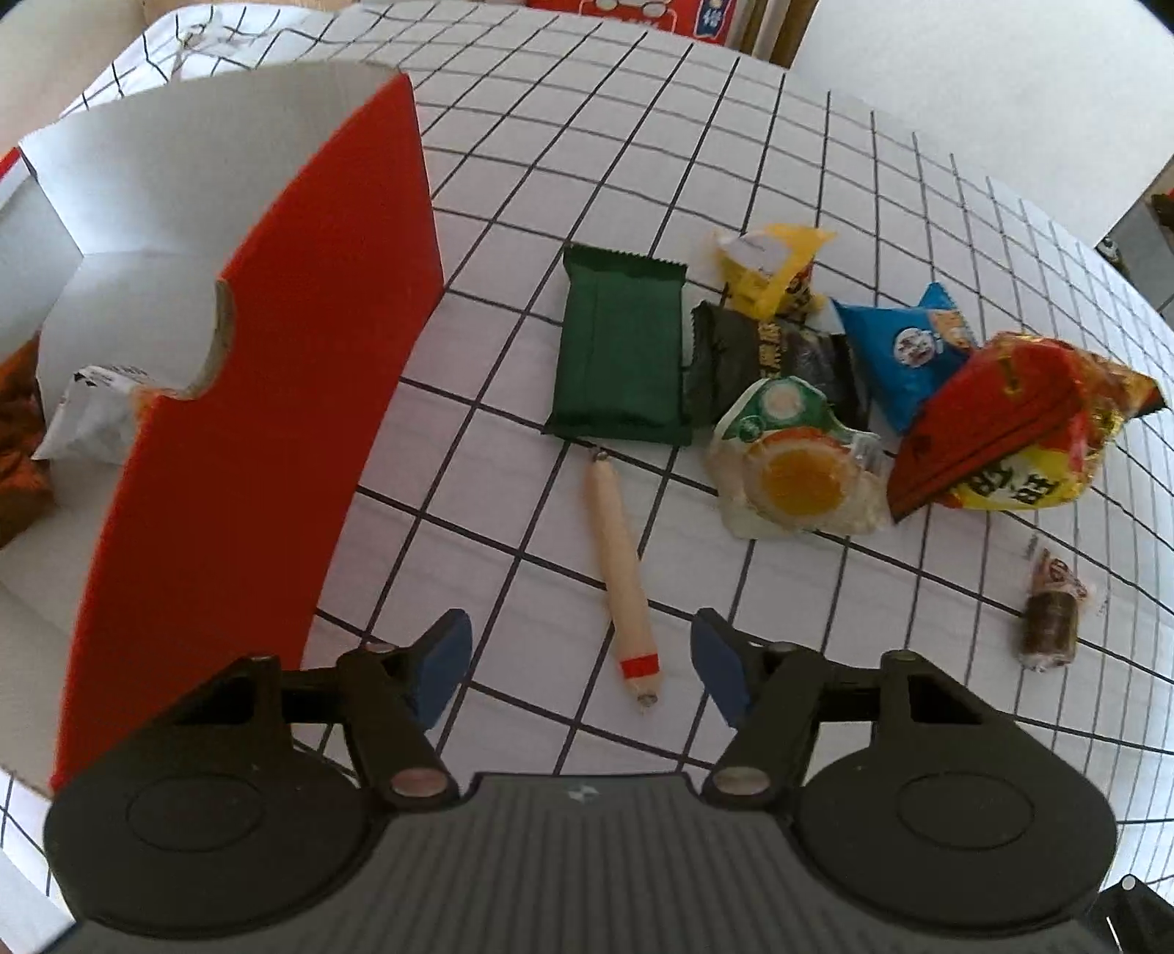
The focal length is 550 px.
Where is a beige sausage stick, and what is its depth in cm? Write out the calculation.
Pixel: (633, 647)
Edges: (596, 451), (645, 707)
Apparent size = sqrt((645 - 596)^2 + (707 - 451)^2) = 261 px
Physical size ≈ 8.7 cm
Distance from the camera = focal length * physical size / apparent size = 550 * 8.7 / 261 = 18.3 cm
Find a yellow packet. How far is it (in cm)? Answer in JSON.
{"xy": [768, 263], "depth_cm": 19.8}
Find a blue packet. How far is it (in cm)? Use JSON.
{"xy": [907, 349], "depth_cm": 18.6}
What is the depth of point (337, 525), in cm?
17.9
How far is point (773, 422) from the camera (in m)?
0.169
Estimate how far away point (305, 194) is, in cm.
10.7
